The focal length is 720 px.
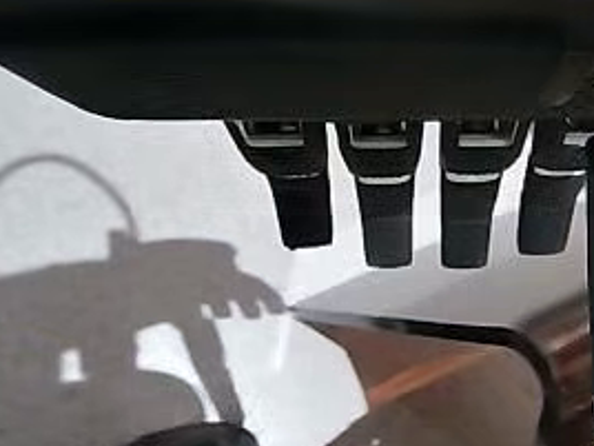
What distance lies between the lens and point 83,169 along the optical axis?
618mm

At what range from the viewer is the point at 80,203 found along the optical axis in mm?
615

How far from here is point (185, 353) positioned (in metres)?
0.621

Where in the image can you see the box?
(437, 400)

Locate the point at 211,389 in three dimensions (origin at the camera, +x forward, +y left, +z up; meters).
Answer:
(0.623, 0.072, -0.142)

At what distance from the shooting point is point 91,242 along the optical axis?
614 mm

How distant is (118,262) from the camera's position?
61.7 cm

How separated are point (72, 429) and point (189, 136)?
10.03 inches

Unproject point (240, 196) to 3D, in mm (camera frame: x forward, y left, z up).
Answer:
(649, 47, 21)

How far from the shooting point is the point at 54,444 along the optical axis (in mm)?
588

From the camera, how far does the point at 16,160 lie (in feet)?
1.992

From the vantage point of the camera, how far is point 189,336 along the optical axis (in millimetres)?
624

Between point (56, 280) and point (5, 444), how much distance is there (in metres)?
0.130

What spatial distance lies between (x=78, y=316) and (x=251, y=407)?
6.14 inches
